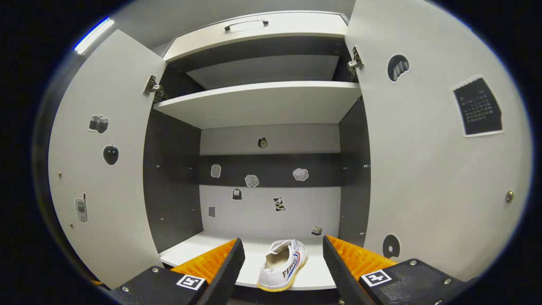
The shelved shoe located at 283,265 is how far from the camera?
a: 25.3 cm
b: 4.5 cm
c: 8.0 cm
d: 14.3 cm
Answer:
a
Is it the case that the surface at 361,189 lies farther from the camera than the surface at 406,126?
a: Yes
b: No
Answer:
a
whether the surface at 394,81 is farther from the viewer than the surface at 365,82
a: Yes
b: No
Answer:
b
